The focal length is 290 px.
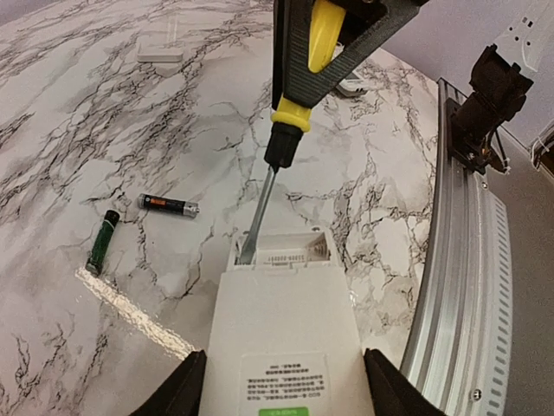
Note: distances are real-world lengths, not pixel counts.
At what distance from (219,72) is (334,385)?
319 mm

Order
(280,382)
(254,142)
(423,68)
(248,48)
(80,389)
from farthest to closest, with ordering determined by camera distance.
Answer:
1. (423,68)
2. (248,48)
3. (254,142)
4. (80,389)
5. (280,382)

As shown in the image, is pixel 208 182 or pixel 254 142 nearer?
pixel 208 182

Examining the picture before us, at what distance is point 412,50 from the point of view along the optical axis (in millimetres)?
527

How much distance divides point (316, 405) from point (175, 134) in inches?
8.84

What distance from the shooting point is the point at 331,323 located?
9.9 centimetres

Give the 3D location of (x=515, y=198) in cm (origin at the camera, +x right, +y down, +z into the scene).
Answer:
(36.9, -2.5, 36.2)

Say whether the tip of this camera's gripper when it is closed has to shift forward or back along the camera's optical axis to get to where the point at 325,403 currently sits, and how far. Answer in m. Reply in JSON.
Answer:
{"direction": "back", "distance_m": 0.018}

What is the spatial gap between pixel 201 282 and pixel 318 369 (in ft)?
0.358

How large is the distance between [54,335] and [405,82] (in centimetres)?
56.2

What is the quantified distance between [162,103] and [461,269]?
0.327m

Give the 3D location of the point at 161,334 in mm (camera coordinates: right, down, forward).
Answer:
(-69, 69, 149)

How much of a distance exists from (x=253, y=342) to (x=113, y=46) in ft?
1.230

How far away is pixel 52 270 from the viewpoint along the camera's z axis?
0.144 meters

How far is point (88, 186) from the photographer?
18.2 cm

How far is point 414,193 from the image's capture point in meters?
0.281

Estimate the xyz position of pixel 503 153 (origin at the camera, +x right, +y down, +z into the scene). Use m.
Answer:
(0.405, -0.110, 0.424)

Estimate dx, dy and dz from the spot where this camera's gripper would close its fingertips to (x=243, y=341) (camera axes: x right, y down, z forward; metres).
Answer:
(-0.015, -0.009, 0.002)

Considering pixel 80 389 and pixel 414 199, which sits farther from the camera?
pixel 414 199

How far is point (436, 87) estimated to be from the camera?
49.9cm

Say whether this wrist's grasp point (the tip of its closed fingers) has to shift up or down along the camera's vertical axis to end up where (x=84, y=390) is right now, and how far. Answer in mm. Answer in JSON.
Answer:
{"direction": "down", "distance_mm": 44}

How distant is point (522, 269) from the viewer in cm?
27.5

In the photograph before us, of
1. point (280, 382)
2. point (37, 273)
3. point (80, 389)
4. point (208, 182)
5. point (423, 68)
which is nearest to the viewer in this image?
point (280, 382)

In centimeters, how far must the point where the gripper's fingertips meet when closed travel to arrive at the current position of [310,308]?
2.4

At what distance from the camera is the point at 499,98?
307 millimetres

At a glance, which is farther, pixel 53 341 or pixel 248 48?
pixel 248 48

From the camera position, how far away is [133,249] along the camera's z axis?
0.171m
